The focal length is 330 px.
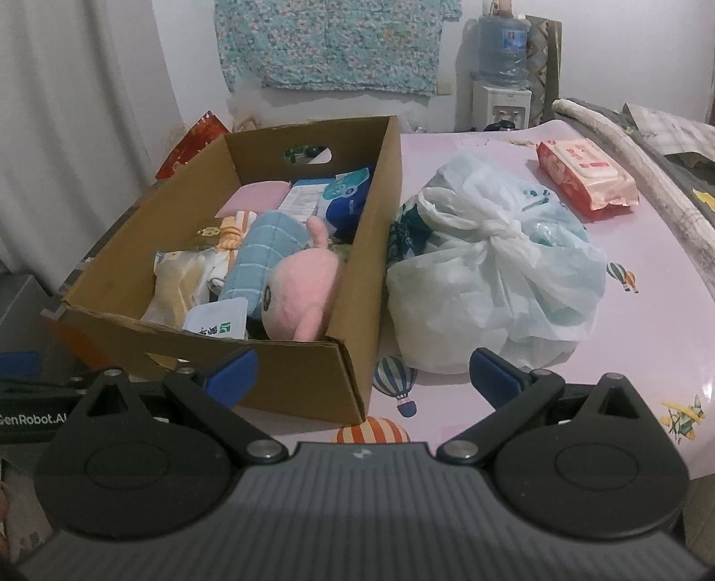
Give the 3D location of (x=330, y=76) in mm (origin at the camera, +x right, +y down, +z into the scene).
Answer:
(-166, -1073, 1585)

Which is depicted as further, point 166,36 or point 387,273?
point 166,36

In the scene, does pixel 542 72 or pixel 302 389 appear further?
pixel 542 72

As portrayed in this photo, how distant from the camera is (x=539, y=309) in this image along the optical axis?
0.198 m

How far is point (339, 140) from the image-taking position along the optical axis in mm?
438

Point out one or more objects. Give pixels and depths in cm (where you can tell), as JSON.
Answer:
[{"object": "water dispenser", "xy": [502, 58]}, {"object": "pink wipes pack", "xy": [585, 178], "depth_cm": 35.5}, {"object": "cardboard box", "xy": [357, 250]}, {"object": "rolled blue towel", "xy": [258, 254], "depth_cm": 30.3}, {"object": "pink table", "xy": [625, 335], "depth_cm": 22.8}, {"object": "knotted plastic bag", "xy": [491, 267], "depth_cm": 20.9}]

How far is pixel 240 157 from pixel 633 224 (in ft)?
1.912

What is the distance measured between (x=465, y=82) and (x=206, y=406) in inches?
78.18

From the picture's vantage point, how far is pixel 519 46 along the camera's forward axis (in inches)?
48.45

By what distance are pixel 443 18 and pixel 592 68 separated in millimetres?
938

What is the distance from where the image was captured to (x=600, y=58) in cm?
125.8

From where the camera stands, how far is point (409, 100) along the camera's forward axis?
1.693 metres

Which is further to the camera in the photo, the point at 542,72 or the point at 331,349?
the point at 542,72

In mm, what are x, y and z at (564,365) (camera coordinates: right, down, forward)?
(161, 73, 221)

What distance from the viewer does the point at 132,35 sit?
896 millimetres

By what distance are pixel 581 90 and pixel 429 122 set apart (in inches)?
38.83

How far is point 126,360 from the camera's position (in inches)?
8.91

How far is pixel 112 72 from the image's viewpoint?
968 mm
